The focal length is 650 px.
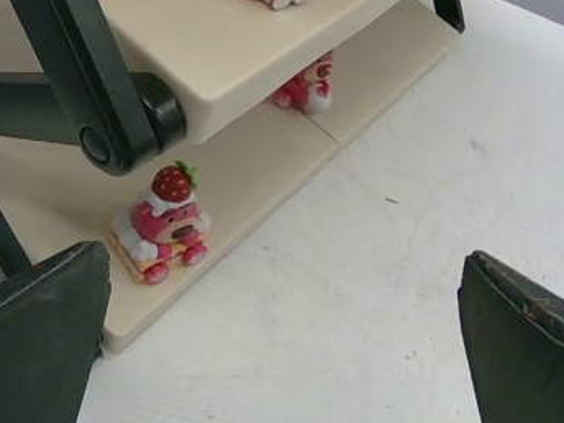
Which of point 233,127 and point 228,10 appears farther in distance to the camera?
point 233,127

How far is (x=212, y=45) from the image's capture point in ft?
0.665

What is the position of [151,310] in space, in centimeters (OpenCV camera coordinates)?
(-7.4, 5.6, 37.4)

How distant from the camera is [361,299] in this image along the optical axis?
45.7 centimetres

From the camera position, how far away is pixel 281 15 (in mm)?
219

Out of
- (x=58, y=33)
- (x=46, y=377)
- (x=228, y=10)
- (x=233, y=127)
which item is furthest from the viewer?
(x=233, y=127)

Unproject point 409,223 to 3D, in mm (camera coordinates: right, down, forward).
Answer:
(101, 9, 509)

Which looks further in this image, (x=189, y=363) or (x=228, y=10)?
(x=189, y=363)

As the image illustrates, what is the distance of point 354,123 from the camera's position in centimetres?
51.2

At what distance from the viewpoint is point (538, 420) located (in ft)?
0.325

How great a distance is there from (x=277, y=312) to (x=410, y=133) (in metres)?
0.223

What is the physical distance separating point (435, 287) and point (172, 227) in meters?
0.221

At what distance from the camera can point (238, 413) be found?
1.269ft

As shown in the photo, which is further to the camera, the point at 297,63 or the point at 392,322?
the point at 392,322

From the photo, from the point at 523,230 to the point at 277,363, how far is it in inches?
10.38

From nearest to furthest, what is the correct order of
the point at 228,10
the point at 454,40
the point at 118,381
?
the point at 228,10 < the point at 118,381 < the point at 454,40

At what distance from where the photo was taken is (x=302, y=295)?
1.452 ft

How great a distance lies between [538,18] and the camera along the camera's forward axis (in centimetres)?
74.4

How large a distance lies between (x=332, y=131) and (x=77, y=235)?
0.211 metres

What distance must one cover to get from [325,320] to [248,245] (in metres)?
0.074

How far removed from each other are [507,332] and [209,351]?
0.306 metres

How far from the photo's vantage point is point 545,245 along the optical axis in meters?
0.549

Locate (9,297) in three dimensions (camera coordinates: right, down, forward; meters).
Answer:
(-0.045, 0.014, 0.109)
